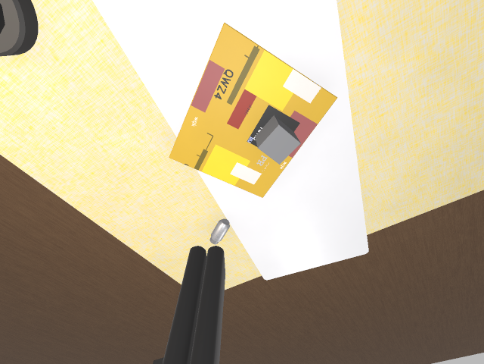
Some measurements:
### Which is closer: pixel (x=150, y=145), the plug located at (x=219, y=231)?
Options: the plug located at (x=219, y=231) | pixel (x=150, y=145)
pixel (x=150, y=145)

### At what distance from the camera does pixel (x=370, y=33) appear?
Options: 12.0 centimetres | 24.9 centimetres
24.9 centimetres

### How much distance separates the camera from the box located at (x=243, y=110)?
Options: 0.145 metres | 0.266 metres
0.266 metres

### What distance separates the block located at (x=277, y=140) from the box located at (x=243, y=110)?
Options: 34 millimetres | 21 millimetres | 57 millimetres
57 millimetres

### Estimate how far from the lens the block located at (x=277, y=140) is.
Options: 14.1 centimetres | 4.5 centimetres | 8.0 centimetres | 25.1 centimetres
25.1 centimetres

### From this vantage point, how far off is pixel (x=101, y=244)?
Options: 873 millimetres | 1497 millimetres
1497 millimetres

